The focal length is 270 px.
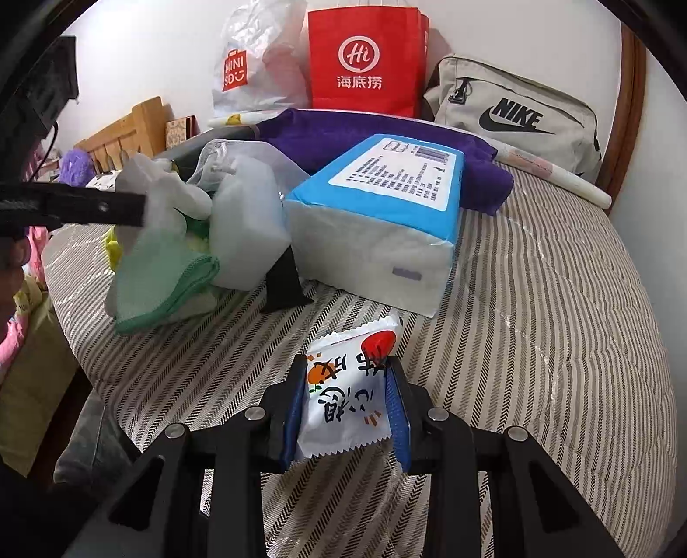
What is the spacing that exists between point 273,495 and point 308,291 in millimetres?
119

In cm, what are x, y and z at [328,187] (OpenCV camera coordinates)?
(-0.8, -4.9, 13.9)

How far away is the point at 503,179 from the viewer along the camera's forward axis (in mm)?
211

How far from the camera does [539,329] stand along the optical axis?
14.4 cm

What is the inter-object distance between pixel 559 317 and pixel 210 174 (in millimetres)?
260

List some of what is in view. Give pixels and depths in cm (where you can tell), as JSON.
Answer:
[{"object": "small white snack sachet", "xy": [350, 391], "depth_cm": 9.4}, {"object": "blue-and-white tissue pack", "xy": [385, 224], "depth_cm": 11.9}, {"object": "green-edged cloth", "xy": [166, 277], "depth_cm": 11.9}, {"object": "grey Nike bag", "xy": [516, 115], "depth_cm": 33.3}, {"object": "striped bedspread", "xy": [538, 303], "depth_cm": 16.0}, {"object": "clear drawstring bag", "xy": [245, 224]}]

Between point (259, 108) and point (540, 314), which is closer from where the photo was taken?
point (540, 314)

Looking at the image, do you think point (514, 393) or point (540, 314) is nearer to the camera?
point (514, 393)

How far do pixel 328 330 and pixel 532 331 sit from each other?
133mm

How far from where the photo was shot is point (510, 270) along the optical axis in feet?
0.604

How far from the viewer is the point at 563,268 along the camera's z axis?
19.0 cm

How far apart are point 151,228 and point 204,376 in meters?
0.083

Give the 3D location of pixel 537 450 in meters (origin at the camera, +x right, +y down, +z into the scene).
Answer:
(0.056, 0.049, 0.050)

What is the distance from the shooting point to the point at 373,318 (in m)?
0.152

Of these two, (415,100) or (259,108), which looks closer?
(415,100)

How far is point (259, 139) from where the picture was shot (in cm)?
28.5

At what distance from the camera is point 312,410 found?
3.41 inches

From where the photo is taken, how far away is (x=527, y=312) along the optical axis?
154mm
